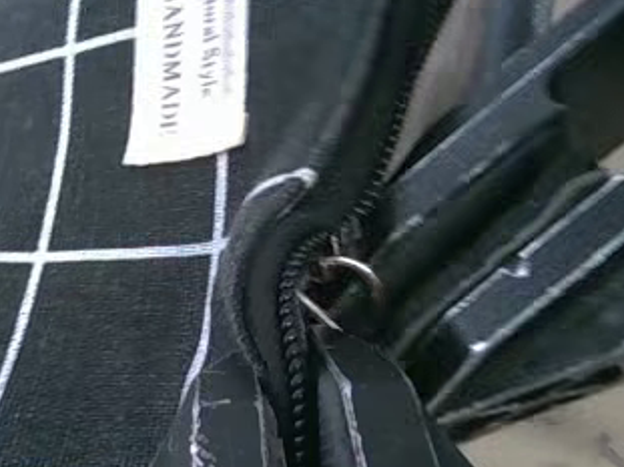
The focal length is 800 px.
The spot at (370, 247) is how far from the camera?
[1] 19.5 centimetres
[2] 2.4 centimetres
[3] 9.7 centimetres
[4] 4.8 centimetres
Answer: [3] 9.7 centimetres
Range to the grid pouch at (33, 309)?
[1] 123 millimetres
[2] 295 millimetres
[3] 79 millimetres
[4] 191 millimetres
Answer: [1] 123 millimetres
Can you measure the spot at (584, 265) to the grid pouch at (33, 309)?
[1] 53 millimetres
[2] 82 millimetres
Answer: [2] 82 millimetres
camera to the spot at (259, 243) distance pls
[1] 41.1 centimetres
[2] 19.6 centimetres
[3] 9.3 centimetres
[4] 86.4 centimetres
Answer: [3] 9.3 centimetres
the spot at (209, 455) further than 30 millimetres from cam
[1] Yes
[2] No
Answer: [1] Yes
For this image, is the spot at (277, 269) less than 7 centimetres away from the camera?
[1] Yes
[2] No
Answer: [2] No
